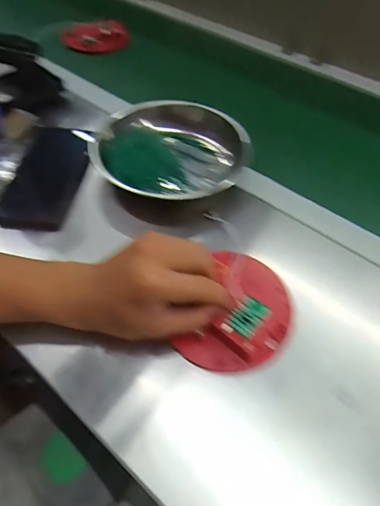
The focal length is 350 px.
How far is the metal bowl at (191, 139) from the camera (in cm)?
44.1
